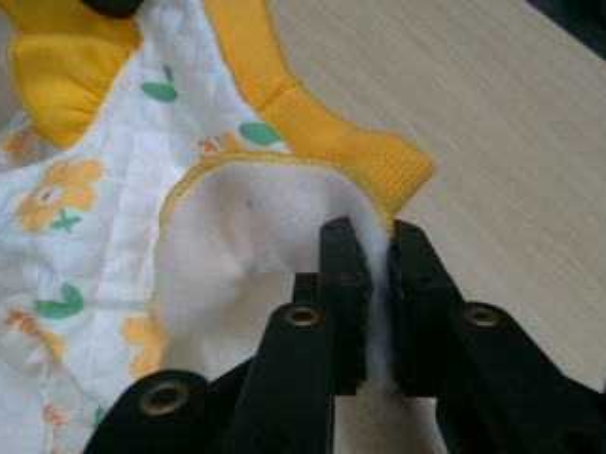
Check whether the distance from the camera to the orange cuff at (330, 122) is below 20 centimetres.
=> Yep.
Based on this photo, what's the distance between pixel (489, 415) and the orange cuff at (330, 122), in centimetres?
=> Approximately 7.0 centimetres.
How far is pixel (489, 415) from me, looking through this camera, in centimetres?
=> Approximately 5.2 centimetres.
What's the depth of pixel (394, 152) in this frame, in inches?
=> Approximately 3.6 inches.
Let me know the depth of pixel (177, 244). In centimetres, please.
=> Approximately 9.7 centimetres.
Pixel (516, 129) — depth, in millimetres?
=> Approximately 259 millimetres.
